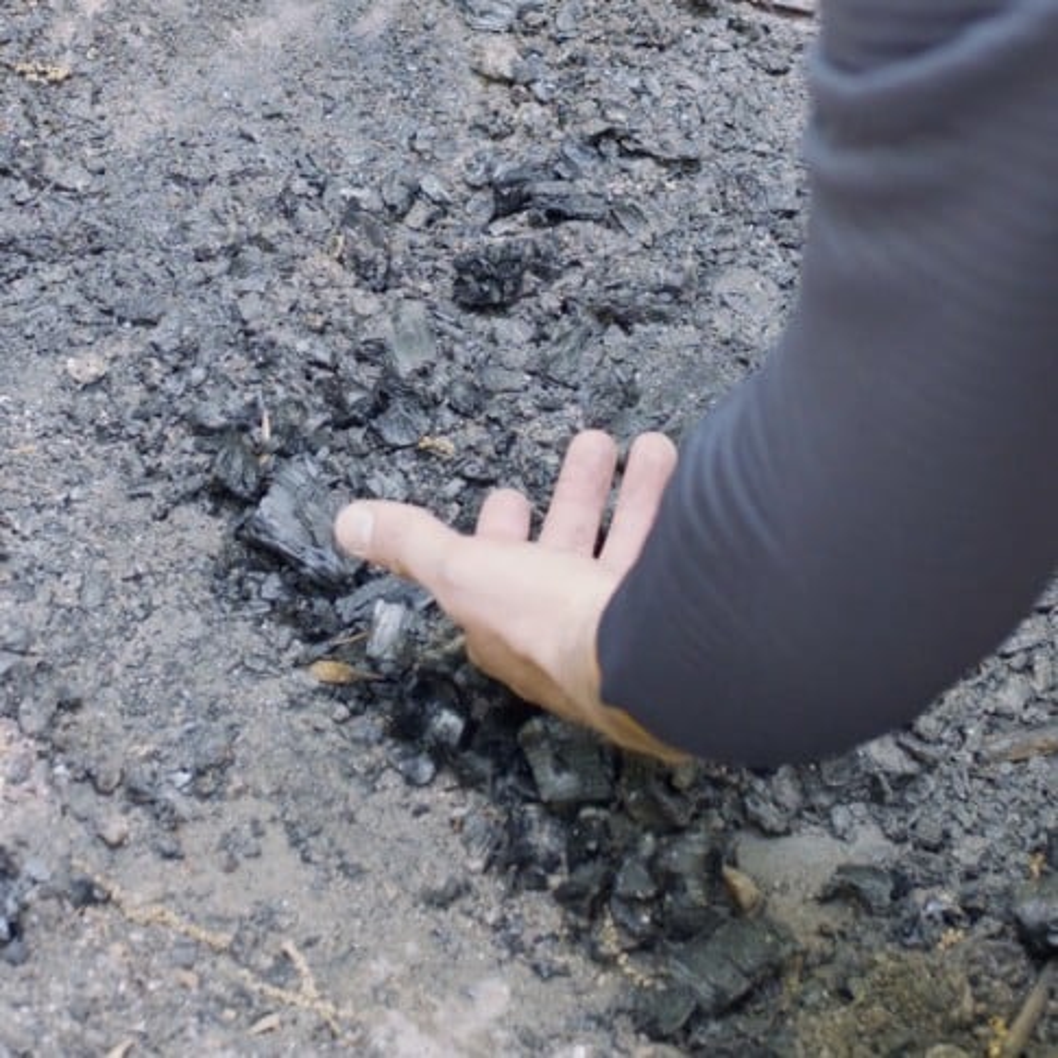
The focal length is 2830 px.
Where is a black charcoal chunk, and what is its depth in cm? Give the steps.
Location: (299, 526)
Opposite edges: (275, 472), (332, 587)
Size in the image = sqrt((332 - 275)**2 + (587 - 472)**2) = 128 px
Actual size ~ 6.5 cm
Depth = focal length * actual size / size in the image = 2830 * 6.5 / 128 = 143.7 cm
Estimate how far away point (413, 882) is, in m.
1.337
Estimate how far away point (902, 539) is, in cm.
104.8
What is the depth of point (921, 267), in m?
0.994
